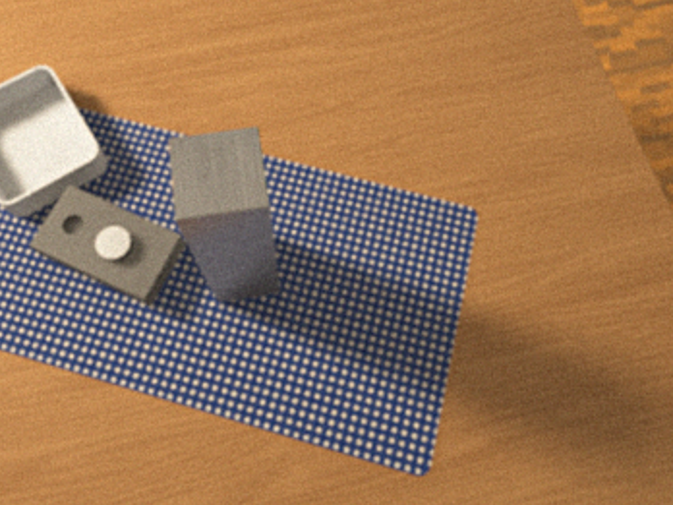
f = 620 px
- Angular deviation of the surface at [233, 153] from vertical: 90°
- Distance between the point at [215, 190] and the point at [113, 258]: 20.0 centimeters
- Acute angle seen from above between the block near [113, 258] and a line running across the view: 24°
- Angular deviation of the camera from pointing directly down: 19°
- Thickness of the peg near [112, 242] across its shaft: 3.0 centimeters
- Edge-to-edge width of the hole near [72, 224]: 1.9 centimeters
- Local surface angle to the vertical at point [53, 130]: 90°
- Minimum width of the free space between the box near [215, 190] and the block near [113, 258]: 2.4 centimeters
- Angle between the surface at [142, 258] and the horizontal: 1°
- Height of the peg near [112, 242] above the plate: 0.9 centimeters
